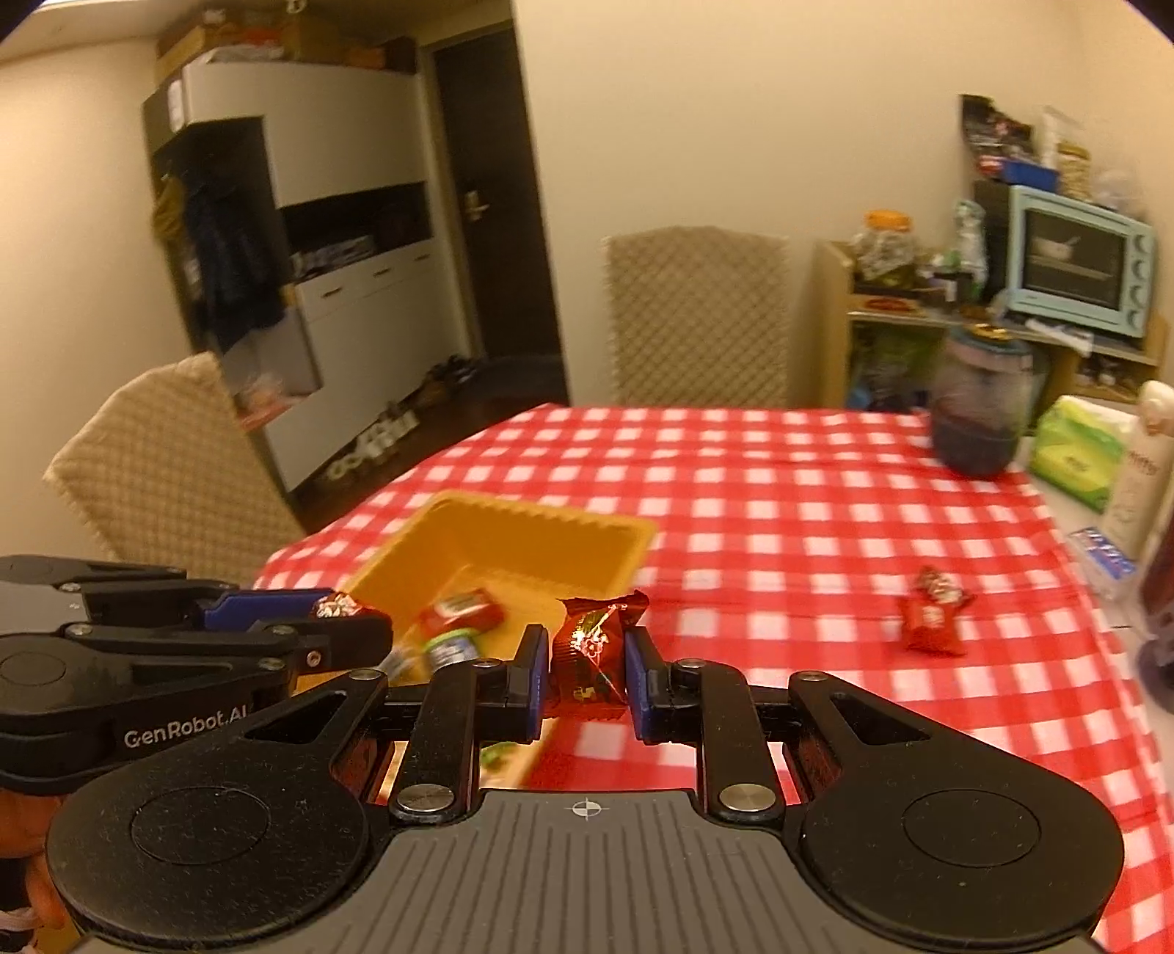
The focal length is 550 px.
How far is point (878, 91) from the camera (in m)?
0.942
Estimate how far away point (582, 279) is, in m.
1.470
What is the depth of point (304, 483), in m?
2.192
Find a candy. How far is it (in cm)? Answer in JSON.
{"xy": [588, 687], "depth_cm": 13.0}
